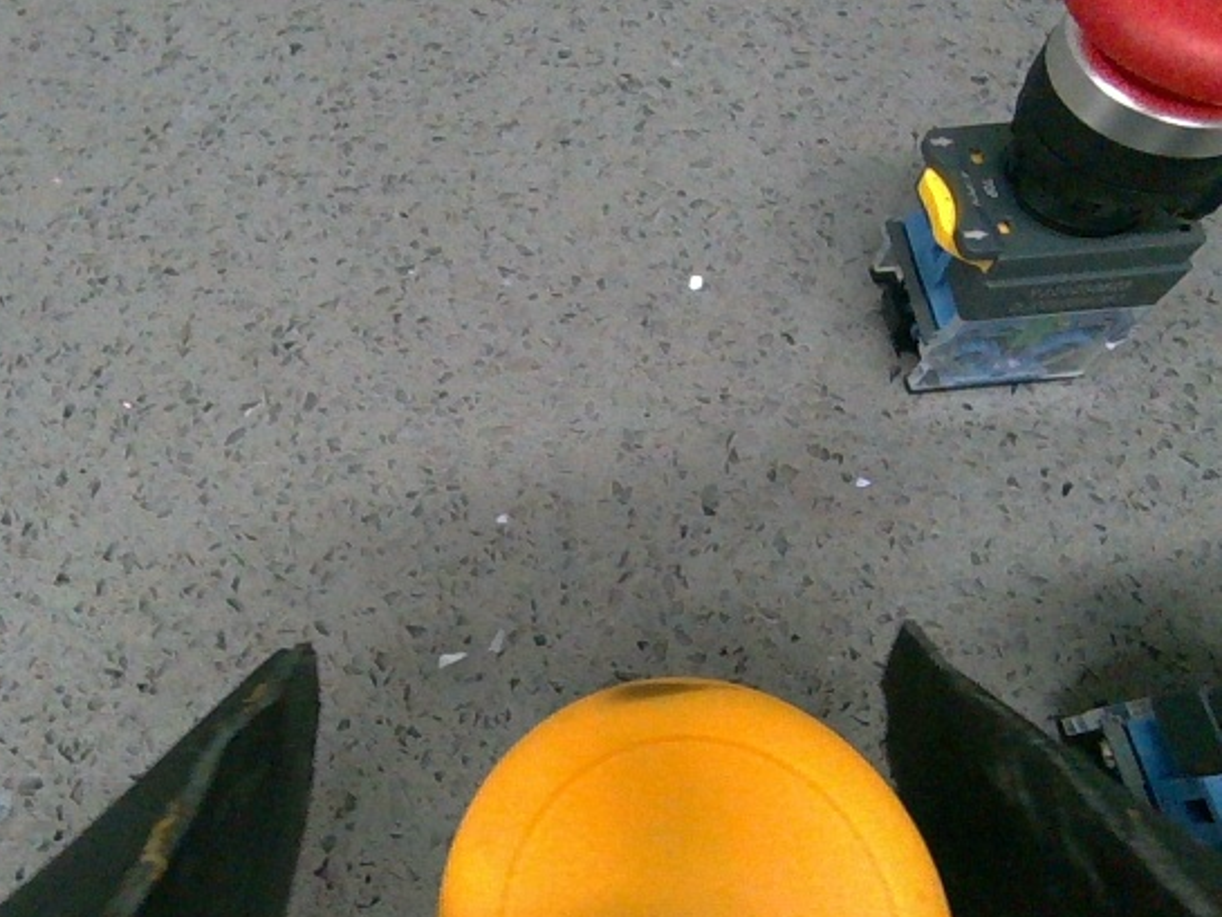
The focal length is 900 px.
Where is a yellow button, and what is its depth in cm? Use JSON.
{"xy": [680, 844], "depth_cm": 6.7}
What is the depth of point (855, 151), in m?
0.19
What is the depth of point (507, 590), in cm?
15.3
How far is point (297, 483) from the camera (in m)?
0.16
